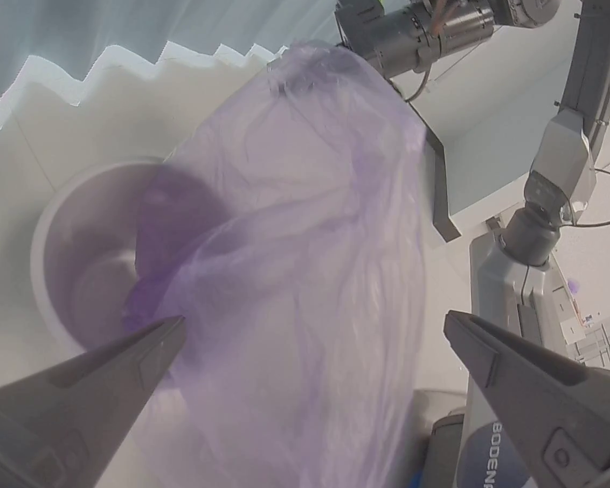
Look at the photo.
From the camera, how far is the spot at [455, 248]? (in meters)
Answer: The camera is 1.43m from the spot at [455, 248].
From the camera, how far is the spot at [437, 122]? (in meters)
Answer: The camera is 1.96m from the spot at [437, 122].
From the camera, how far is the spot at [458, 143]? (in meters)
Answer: The camera is 1.85m from the spot at [458, 143].
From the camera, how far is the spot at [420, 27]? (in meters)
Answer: The camera is 0.17m from the spot at [420, 27].
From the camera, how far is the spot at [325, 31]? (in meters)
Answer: The camera is 1.09m from the spot at [325, 31].
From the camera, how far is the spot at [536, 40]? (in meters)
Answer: The camera is 1.25m from the spot at [536, 40].
